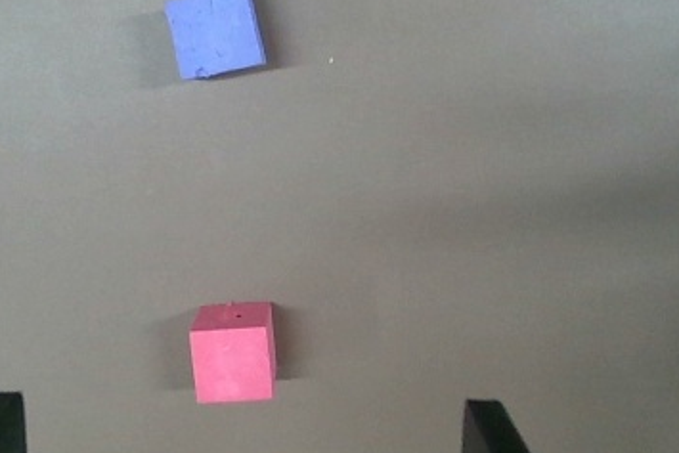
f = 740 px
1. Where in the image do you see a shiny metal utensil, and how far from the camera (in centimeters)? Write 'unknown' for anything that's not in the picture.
unknown
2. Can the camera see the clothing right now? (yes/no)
no
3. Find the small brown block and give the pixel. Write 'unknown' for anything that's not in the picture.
unknown
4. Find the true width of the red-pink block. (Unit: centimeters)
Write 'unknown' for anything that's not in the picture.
6.5 cm or so.
